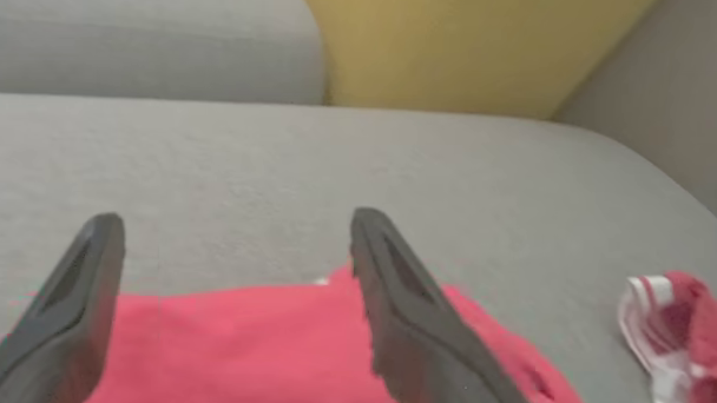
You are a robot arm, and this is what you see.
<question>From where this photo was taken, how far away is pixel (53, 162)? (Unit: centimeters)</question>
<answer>26.1cm</answer>
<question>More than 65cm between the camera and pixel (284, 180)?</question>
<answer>no</answer>
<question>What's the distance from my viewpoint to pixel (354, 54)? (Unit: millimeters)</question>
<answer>648mm</answer>
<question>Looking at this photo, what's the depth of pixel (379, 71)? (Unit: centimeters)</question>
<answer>63.6cm</answer>
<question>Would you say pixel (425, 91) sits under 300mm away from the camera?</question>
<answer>no</answer>
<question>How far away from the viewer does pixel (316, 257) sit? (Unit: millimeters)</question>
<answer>294mm</answer>
